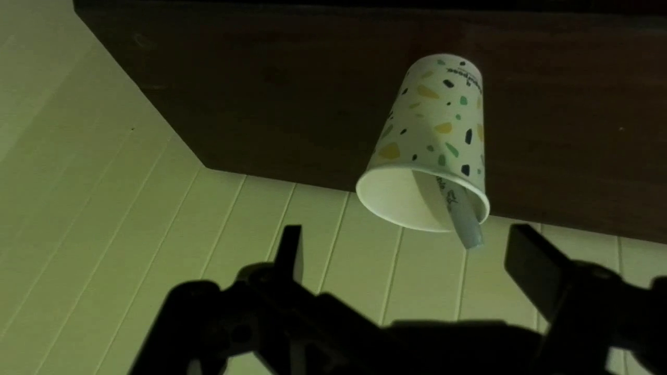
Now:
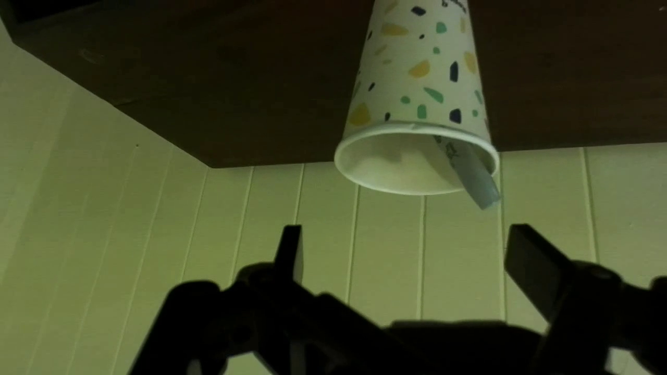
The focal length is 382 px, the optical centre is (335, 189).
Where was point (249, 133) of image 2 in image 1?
[258, 144]
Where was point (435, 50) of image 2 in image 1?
[457, 116]
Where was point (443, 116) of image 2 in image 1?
[457, 167]
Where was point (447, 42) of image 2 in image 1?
[467, 113]
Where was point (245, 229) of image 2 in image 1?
[225, 232]
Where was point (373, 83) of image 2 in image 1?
[405, 129]
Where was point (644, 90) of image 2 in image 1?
[596, 187]
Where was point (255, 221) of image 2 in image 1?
[237, 226]
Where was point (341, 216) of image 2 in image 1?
[320, 239]
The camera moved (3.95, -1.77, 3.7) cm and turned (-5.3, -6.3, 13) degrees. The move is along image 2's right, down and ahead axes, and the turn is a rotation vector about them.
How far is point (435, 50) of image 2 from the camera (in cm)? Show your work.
Same point in image 1: (457, 116)
Lens distortion: small
Corrected for the turn = (457, 116) rotated by (5.3, 6.3, -13) degrees = (483, 43)
Disparity in x = 483 − 435 = 48 px
Pixels from centre = 483 − 335 = 148 px
Depth = (focal length × move right − pixels from centre × move ahead) / disparity = (382 × 3.95 − 148 × 3.7) / 48 = (1508.9 − 547.6) / 48 = 961.3 / 48 = 20.0 cm
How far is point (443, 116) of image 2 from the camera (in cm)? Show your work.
Same point in image 1: (457, 167)
Lens distortion: small
Corrected for the turn = (457, 167) rotated by (5.3, 6.3, -13) degrees = (494, 96)
Disparity in x = 494 − 443 = 51 px
Pixels from centre = 494 − 335 = 159 px
Depth = (focal length × move right − pixels from centre × move ahead) / disparity = (382 × 3.95 − 159 × 3.7) / 51 = (1508.9 − 588.3) / 51 = 920.6 / 51 = 18.1 cm
